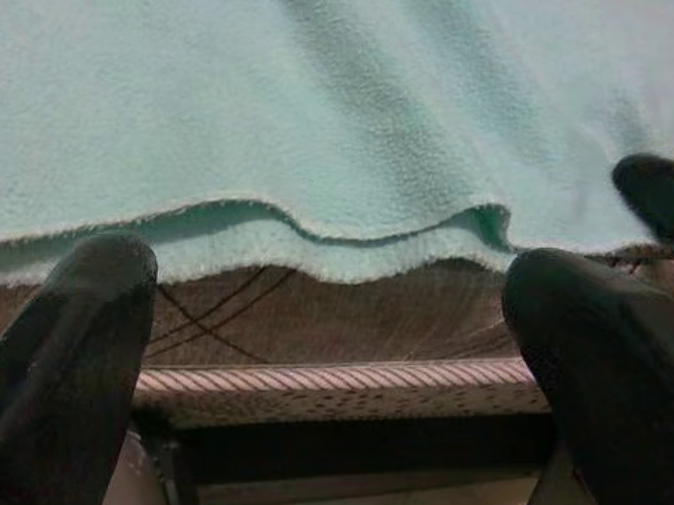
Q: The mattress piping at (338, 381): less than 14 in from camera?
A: yes
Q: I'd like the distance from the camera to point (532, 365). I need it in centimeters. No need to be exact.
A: The camera is 10 cm from point (532, 365).
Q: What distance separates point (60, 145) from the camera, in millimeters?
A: That's 169 mm.
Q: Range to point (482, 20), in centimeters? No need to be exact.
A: Looks like 27 cm.
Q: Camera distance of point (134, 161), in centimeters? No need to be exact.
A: 17 cm, roughly.
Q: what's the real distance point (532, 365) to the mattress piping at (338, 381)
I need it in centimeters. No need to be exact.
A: Looks like 15 cm.
